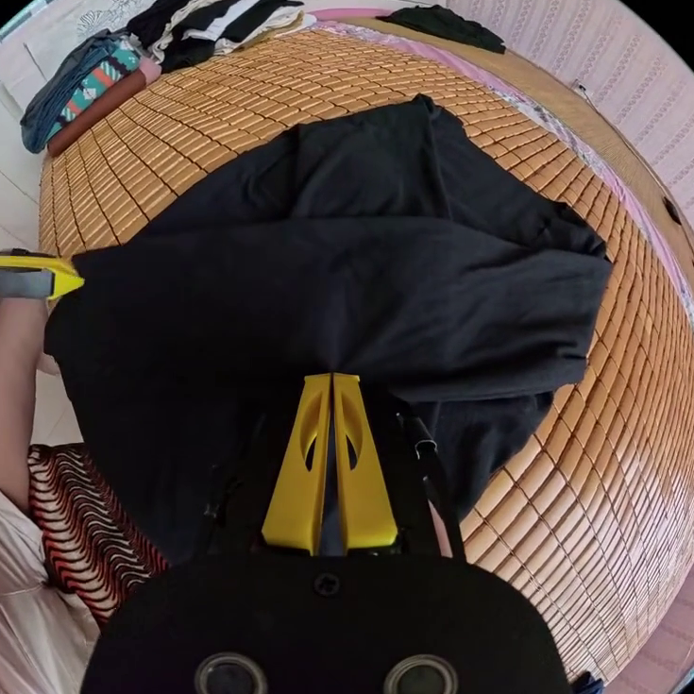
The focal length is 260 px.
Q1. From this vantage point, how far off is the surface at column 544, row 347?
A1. 18.7 cm

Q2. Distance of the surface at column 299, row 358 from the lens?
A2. 17.2 cm

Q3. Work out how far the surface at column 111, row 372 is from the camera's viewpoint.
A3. 16.4 cm

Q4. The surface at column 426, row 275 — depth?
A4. 18.6 cm

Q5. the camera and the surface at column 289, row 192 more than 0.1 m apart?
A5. yes

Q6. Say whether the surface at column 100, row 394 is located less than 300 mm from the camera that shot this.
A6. yes

